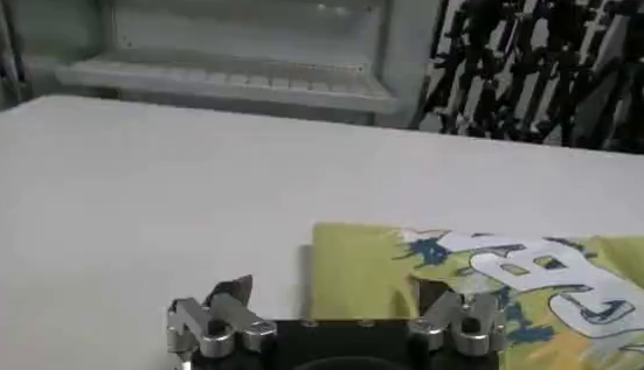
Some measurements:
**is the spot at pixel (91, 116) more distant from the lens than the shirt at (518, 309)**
yep

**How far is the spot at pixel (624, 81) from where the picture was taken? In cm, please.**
127.3

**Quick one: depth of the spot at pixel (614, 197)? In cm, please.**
48.3

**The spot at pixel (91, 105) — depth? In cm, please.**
53.6

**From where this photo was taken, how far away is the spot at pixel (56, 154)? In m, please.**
0.387

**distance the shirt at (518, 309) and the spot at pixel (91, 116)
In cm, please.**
52.7

